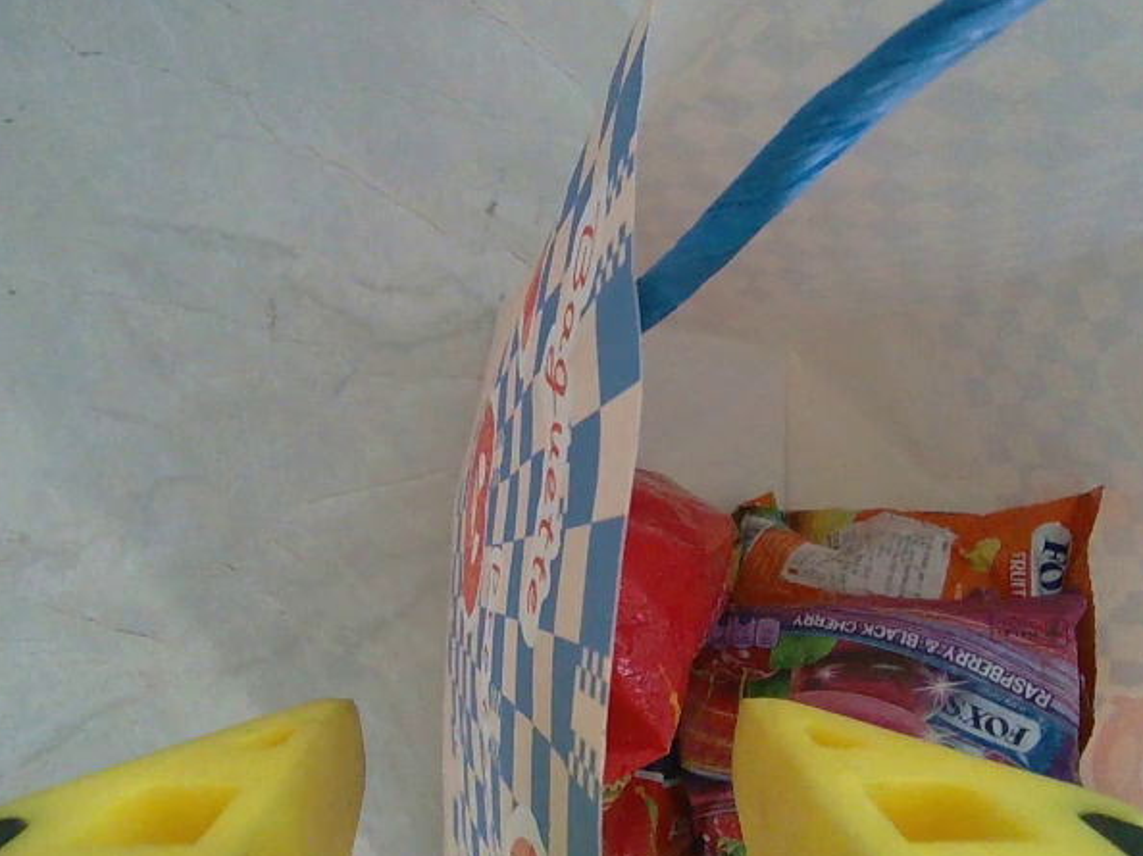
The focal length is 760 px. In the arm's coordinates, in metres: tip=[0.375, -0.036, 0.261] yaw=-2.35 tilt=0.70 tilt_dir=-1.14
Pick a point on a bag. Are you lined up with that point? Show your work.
Bag: pixel (941, 335)
Where the gripper would land, going straight down: (385, 643)
Offset right in the picture ≈ 0.200 m
Offset up in the picture ≈ 0.116 m
Picture right, in the arm's axes = (cos(yaw), sin(yaw)) = (cos(-2.35), sin(-2.35)) = (-0.703, -0.711)
Picture up, in the arm's axes = (-sin(yaw), cos(yaw)) = (0.711, -0.703)
Move = offset right * picture right + offset up * picture up = 0.200 * (-0.703, -0.711) + 0.116 * (0.711, -0.703) = (-0.058, -0.224) m
Goal = tip + move = (0.375, -0.036) + (-0.058, -0.224) = (0.317, -0.260) m
Distance to move = sqrt((-0.058)^2 + (-0.224)^2) = 0.231 m
Lined up (within 0.02 m)? 0.231 >= 0.02, so no
